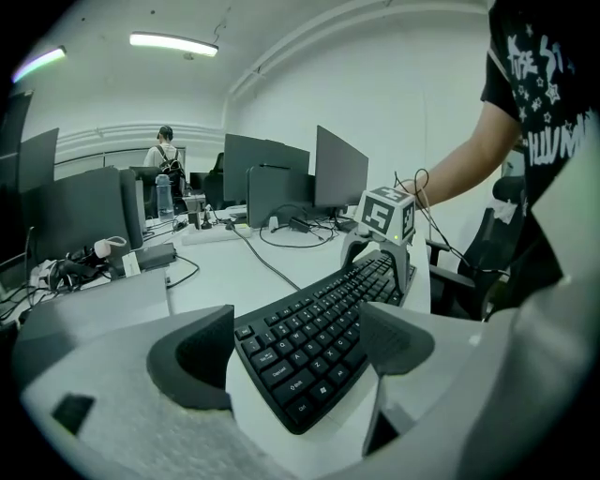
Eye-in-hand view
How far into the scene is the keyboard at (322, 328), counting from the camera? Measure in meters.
About 0.157 m.

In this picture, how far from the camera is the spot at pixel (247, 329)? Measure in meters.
About 0.142 m.

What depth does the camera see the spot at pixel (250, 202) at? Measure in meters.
About 0.501 m.

